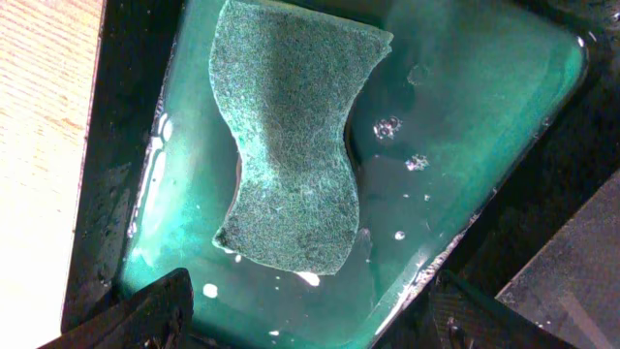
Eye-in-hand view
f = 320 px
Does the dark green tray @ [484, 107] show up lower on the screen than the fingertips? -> No.
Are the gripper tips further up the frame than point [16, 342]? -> Yes.
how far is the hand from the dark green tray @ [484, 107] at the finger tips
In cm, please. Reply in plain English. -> Distance from the claw tips to the dark green tray @ [484, 107] is estimated at 11.5 cm.
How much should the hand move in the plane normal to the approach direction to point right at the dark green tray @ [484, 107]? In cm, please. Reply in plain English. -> Aligning the claw with the dark green tray @ [484, 107] in gripper coordinates takes 8.1 cm to the right and 3.7 cm up.
